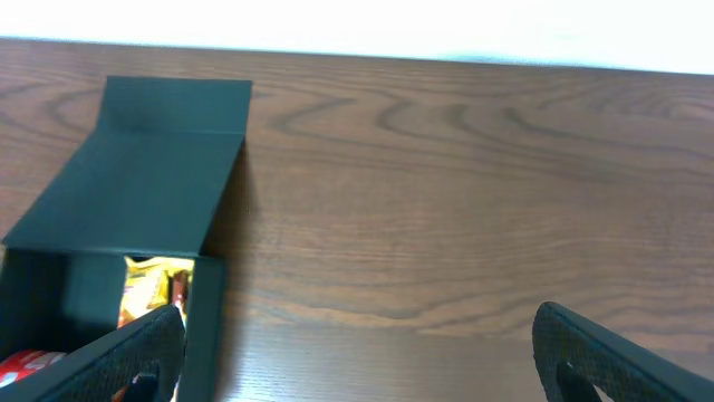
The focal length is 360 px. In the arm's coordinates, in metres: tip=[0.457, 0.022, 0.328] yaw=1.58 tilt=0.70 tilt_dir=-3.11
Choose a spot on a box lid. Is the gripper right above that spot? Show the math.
Box lid: at (129, 199)
Where the gripper would land: (359, 306)
Error right in the image ~ -0.251 m
Error up in the image ~ 0.110 m
Image right, in the arm's axes = (cos(yaw), sin(yaw)) = (cos(1.58), sin(1.58)) = (-0.009, 1.000)
Image up, in the arm's axes = (-sin(yaw), cos(yaw)) = (-1.000, -0.009)
Move = error right * image right + error up * image up = -0.251 * (-0.009, 1.000) + 0.110 * (-1.000, -0.009) = (-0.108, -0.252) m
Target = tip + move = (0.457, 0.022) + (-0.108, -0.252) = (0.349, -0.230) m
Length of the move = sqrt((-0.108)**2 + (-0.252)**2) = 0.274 m
Lined up (within 0.02 m)? 0.274 >= 0.02, so no
